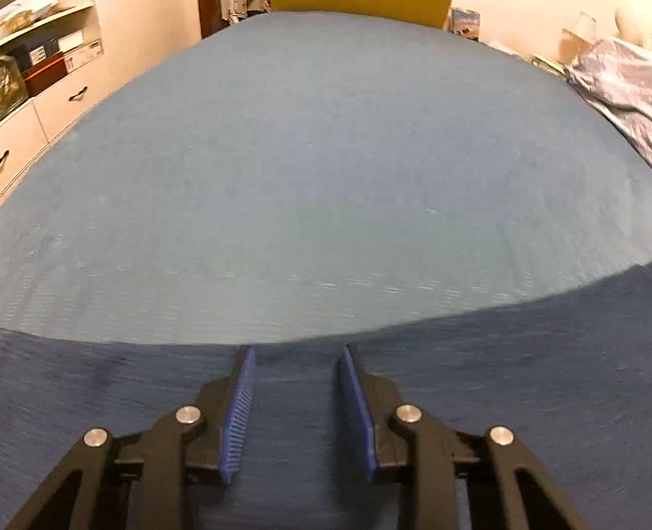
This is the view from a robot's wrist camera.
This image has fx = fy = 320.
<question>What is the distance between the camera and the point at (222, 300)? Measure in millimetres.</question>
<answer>150 millimetres.</answer>
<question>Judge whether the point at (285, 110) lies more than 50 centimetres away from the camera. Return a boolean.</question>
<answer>False</answer>
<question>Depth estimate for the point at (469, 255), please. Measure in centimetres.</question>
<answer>18.3 centimetres.</answer>
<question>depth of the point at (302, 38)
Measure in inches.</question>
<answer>22.7 inches.</answer>
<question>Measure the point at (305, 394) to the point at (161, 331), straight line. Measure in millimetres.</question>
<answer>75 millimetres.</answer>
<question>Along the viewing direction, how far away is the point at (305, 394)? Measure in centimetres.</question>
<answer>12.0 centimetres.</answer>
